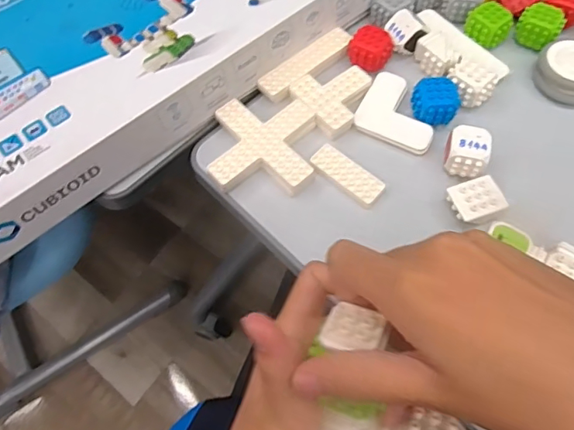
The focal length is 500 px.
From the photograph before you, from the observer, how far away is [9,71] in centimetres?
41.2

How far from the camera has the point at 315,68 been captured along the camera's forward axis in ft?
1.478

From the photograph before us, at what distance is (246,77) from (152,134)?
0.098 m

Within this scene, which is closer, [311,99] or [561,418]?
[561,418]

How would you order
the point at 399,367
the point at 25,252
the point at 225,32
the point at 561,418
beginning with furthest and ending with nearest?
the point at 25,252
the point at 225,32
the point at 399,367
the point at 561,418

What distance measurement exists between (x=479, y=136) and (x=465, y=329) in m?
0.251

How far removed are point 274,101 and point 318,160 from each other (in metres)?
0.077

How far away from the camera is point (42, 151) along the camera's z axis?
0.372 m

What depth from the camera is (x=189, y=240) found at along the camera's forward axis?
105.5 cm

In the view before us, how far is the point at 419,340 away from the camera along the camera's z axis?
0.191 meters

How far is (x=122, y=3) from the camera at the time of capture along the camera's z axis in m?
0.444

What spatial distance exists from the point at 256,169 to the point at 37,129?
0.174 meters

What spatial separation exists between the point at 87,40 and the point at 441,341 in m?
0.385

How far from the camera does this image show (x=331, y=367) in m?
0.217

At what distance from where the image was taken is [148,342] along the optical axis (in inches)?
39.04

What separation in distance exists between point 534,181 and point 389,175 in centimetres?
12.5

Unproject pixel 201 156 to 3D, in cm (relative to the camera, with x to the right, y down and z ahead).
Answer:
(-7.6, -5.4, 43.8)

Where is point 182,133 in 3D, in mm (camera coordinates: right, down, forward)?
(-91, -72, 426)

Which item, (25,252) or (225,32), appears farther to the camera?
(25,252)

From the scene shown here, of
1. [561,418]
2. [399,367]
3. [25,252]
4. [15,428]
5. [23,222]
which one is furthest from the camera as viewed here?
[15,428]

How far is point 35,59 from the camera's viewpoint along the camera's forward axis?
1.360 feet

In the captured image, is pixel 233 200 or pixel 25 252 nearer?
pixel 233 200

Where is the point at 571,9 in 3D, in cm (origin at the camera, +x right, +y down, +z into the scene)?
(26.9, -19.5, 45.3)
